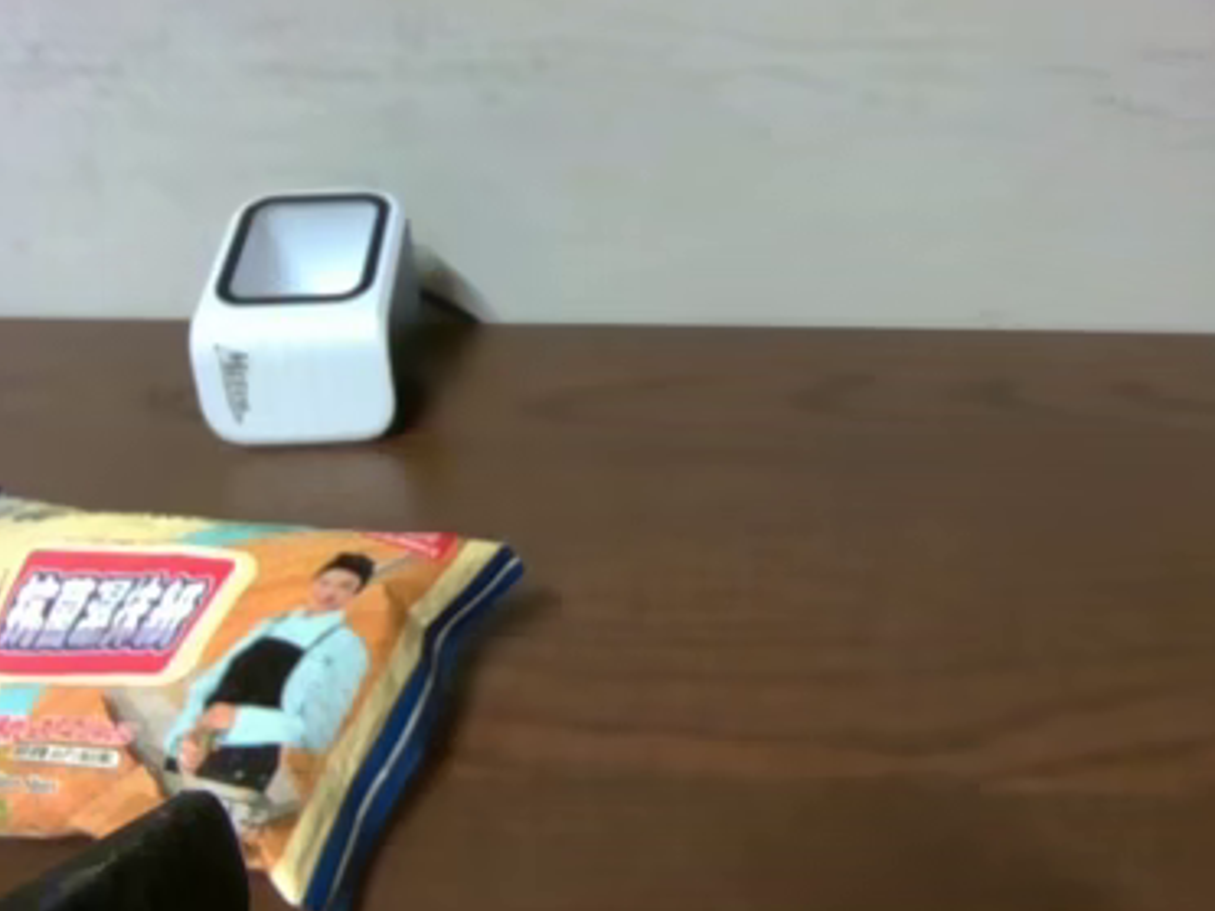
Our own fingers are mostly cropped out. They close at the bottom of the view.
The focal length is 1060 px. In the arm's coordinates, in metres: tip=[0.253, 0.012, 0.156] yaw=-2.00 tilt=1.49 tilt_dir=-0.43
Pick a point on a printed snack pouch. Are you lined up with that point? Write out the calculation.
Printed snack pouch: pixel (93, 661)
Going straight down, the gripper lands: below the image
Gap right in the image: about -0.198 m
Gap up in the image: about 0.178 m
Image right, in the arm's axes = (cos(yaw), sin(yaw)) = (cos(-2.00), sin(-2.00)) = (-0.416, -0.909)
Image up, in the arm's axes = (-sin(yaw), cos(yaw)) = (0.909, -0.416)
Move = gap right * image right + gap up * image up = -0.198 * (-0.416, -0.909) + 0.178 * (0.909, -0.416) = (0.244, 0.106) m
New position = tip + move = (0.253, 0.012) + (0.244, 0.106) = (0.497, 0.118) m
Length of the move = sqrt(0.244^2 + 0.106^2) = 0.266 m
Lined up (within 0.02 m)? 0.266 >= 0.02, so no
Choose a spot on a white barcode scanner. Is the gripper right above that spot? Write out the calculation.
White barcode scanner: pixel (308, 311)
Going straight down, the gripper lands: below the image
Gap right in the image: about -0.203 m
Gap up in the image: about 0.380 m
Image right, in the arm's axes = (cos(yaw), sin(yaw)) = (cos(-2.00), sin(-2.00)) = (-0.416, -0.909)
Image up, in the arm's axes = (-sin(yaw), cos(yaw)) = (0.909, -0.416)
Move = gap right * image right + gap up * image up = -0.203 * (-0.416, -0.909) + 0.380 * (0.909, -0.416) = (0.430, 0.026) m
New position = tip + move = (0.253, 0.012) + (0.430, 0.026) = (0.683, 0.038) m
Length of the move = sqrt(0.430^2 + 0.026^2) = 0.431 m
Lined up (within 0.02 m)? 0.431 >= 0.02, so no
